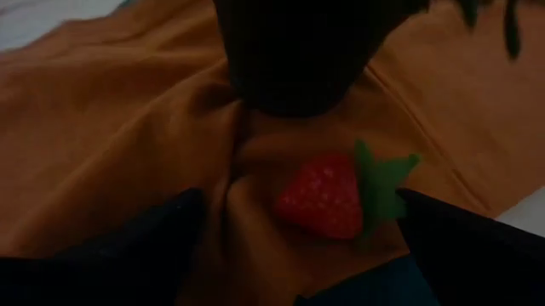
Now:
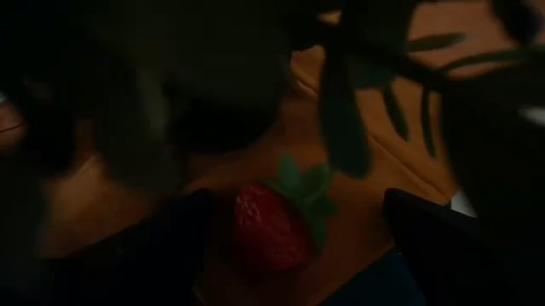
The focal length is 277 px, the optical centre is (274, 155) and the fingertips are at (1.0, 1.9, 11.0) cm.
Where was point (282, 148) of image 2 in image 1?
[344, 128]
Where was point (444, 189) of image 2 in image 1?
[491, 209]
